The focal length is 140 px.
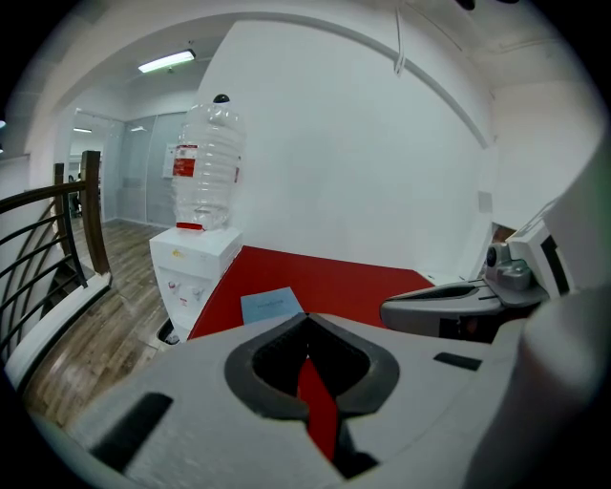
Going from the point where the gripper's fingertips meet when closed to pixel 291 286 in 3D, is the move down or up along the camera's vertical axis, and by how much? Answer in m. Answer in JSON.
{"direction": "down", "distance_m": 0.097}

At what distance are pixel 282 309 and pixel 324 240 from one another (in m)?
0.472

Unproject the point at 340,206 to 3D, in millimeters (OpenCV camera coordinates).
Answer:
(177, -191, 707)

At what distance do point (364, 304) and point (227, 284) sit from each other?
18.96 inches

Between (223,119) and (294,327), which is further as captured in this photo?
(223,119)

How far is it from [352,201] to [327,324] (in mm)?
714

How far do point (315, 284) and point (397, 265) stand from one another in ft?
2.219

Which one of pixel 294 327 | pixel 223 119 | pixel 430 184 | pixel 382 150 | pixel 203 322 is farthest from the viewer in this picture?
pixel 430 184

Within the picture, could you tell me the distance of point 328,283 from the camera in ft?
1.888

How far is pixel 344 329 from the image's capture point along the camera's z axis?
0.075 meters

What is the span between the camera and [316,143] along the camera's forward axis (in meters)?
0.588

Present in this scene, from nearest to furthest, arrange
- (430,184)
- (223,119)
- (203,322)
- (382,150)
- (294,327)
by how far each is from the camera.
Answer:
(294,327), (203,322), (223,119), (382,150), (430,184)

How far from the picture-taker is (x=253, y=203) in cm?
65.1

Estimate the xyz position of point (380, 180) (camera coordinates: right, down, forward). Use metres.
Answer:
(0.398, -0.337, 0.680)

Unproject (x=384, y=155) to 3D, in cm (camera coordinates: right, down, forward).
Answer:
(41.4, -47.0, 63.3)

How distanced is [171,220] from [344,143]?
84.6 cm

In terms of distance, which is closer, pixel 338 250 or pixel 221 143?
pixel 221 143

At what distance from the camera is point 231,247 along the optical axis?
0.541m

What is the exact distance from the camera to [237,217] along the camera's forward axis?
0.661 metres

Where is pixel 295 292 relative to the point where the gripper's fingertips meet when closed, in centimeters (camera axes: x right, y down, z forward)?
(-4.2, 11.2, 36.6)

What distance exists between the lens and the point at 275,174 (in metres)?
0.617

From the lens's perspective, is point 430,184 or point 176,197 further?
point 430,184

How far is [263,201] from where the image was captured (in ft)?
2.144

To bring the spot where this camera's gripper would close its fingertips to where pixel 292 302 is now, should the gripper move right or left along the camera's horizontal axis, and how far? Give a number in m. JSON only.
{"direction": "left", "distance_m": 0.045}

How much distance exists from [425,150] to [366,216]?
23.35 inches

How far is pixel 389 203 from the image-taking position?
72.9cm

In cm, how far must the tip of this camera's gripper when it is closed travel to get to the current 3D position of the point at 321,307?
36.0
